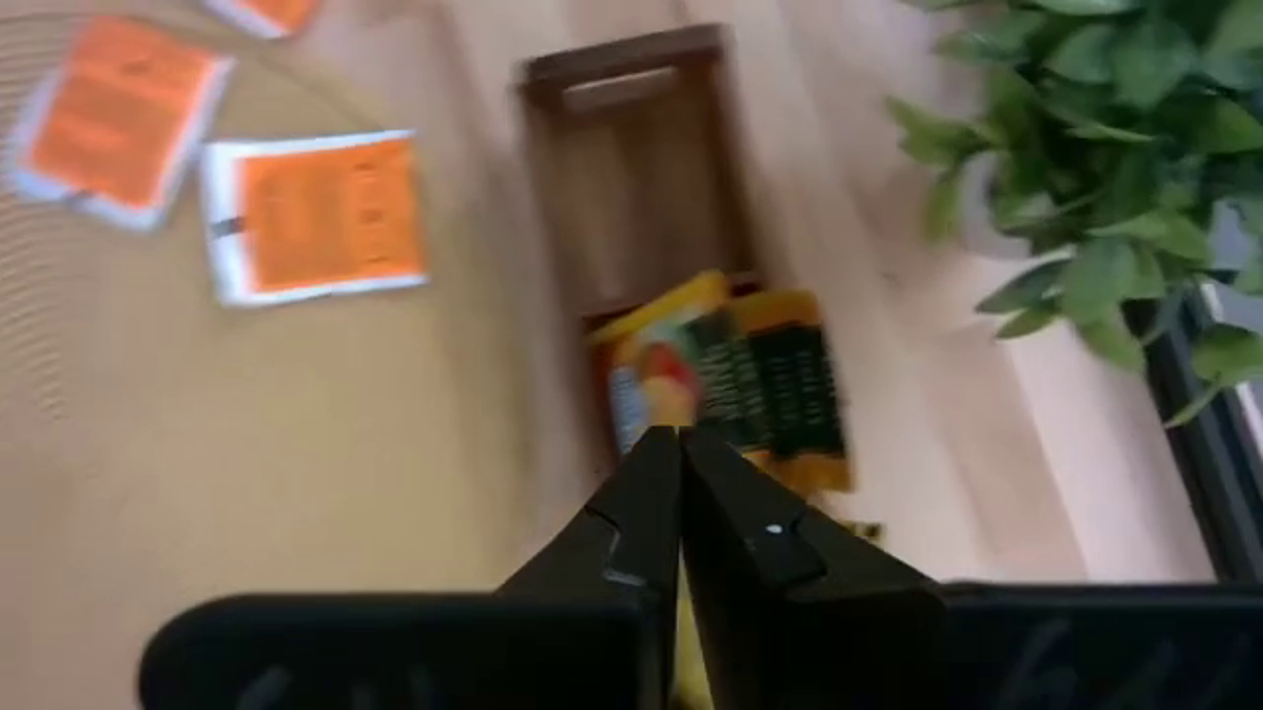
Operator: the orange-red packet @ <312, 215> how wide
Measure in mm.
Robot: about 87 millimeters
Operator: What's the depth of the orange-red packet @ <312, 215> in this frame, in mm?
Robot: about 259 millimeters
